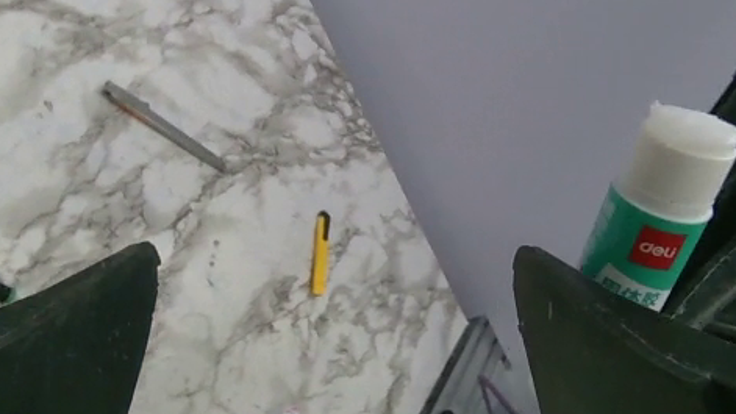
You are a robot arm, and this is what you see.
- the green label at x=636, y=252 lateral offset from jaws: right: 6.0 cm
- the glue stick left/right of gripper: right
- the green label at x=636, y=252 observed depth: 11.9 cm
